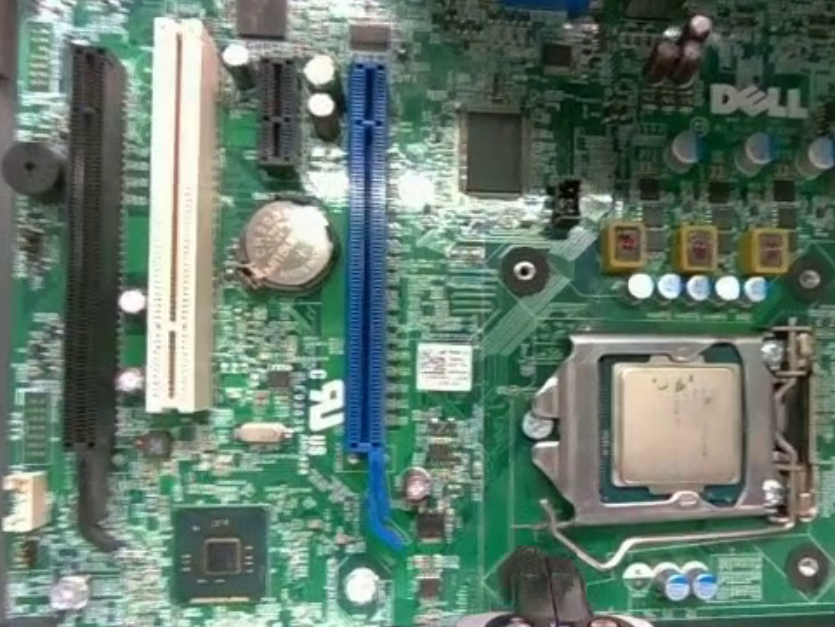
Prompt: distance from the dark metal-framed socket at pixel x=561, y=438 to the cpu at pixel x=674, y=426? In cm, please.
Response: 2.8cm.

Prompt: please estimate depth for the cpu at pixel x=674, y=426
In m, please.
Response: 0.170m.

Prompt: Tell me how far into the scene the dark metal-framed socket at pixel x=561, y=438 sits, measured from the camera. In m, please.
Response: 0.170m.

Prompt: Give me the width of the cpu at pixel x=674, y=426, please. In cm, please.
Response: 3.3cm.

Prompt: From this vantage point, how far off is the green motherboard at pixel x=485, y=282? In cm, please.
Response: 17.1cm.

